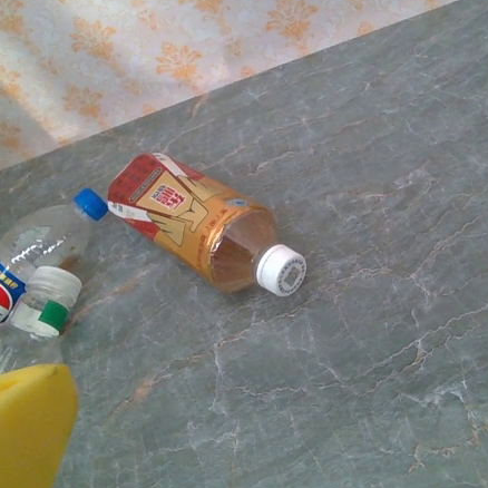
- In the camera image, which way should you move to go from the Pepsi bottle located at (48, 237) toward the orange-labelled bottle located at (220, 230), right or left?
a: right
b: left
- a
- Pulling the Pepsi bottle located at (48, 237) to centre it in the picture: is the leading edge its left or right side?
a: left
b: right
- b
